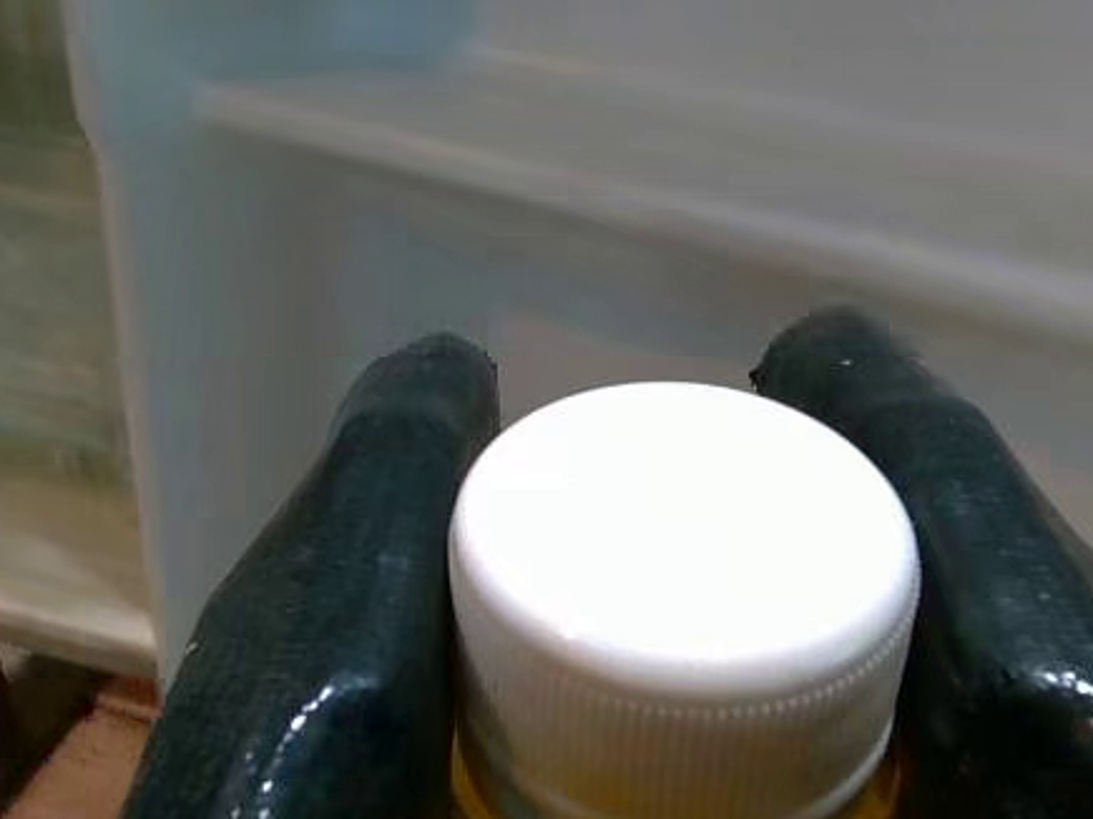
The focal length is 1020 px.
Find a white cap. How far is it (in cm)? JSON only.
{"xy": [687, 566], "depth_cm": 6.0}
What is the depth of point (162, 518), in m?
0.309
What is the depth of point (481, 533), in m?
0.063
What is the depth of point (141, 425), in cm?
29.3
